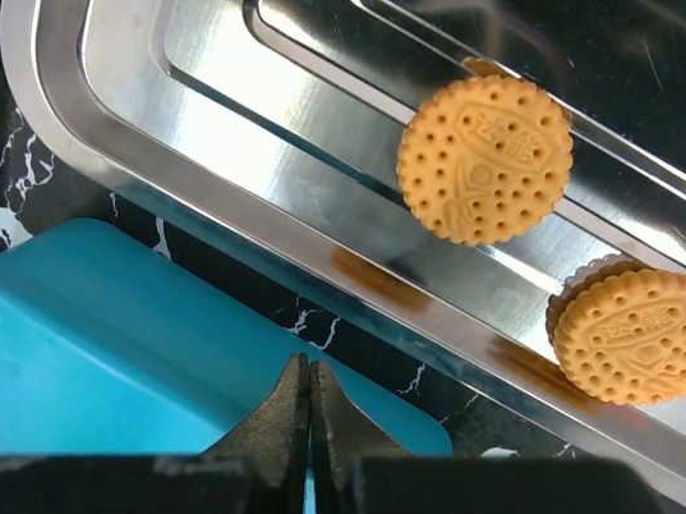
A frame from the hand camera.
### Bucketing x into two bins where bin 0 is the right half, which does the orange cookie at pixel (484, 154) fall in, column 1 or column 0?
Column 0.

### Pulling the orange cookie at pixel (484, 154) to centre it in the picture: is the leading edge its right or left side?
Left.

